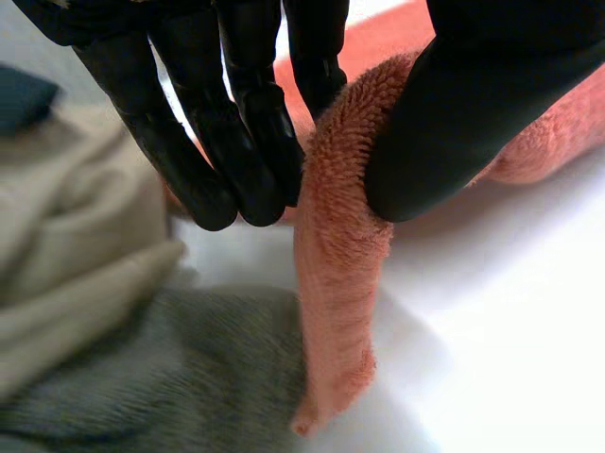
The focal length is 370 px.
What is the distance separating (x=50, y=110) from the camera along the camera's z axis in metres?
0.182

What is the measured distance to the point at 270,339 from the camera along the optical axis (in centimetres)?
16.2

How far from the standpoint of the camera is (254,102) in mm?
124

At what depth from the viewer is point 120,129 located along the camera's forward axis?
20.0 cm

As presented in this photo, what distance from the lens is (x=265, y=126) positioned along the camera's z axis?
124mm

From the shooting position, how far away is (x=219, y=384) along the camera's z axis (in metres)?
0.156

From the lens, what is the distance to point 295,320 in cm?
16.5

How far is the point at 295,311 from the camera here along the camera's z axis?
16.6cm

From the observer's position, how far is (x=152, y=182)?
0.202 metres
